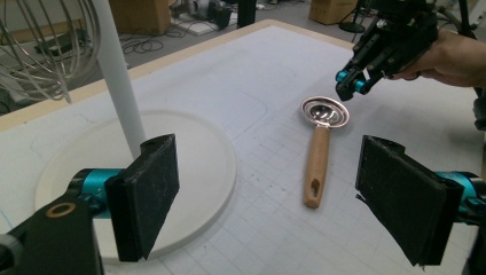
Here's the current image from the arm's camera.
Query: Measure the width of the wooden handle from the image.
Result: Roughly 2.1 cm.
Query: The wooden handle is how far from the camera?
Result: Roughly 30.7 cm.
